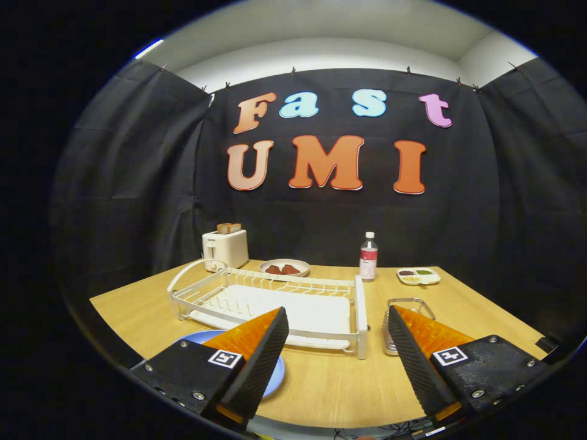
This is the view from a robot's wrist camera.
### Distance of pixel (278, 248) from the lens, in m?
0.99m.

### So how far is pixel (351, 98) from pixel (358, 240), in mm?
873mm.

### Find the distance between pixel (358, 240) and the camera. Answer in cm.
87cm.

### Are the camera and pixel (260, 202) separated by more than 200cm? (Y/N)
N.

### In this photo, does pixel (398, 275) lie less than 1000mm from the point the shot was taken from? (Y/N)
Y.

